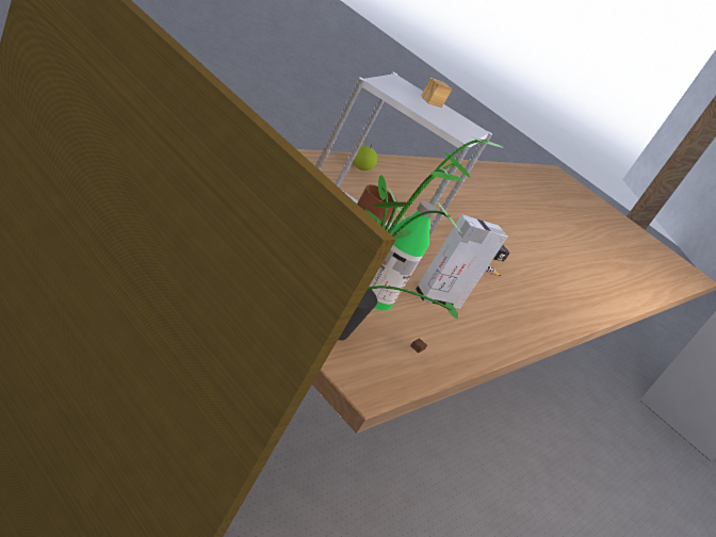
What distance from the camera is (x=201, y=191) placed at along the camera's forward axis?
33.95 inches

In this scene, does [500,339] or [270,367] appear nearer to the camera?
[270,367]

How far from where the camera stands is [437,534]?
5.971 ft

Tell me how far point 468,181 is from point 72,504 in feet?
4.538

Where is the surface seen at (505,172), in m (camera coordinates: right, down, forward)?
(0.466, -0.304, 2.391)

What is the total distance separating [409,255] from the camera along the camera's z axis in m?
1.232

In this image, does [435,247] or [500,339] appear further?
[435,247]

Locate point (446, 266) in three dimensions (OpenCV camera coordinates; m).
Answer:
(0.159, -0.003, 1.352)

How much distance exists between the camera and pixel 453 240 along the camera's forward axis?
4.407 feet

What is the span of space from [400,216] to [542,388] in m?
1.794

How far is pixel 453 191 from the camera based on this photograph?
1509 mm

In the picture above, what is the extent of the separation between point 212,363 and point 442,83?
782 millimetres

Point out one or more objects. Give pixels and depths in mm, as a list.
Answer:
- block (436,93): 1409 mm
- bottle (403,257): 1233 mm
- box (461,261): 1356 mm

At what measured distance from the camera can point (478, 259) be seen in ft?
4.482

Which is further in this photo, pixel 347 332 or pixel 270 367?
pixel 347 332

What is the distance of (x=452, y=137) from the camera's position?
1306 mm

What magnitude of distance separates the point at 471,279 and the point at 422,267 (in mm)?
141

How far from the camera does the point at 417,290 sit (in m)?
1.407
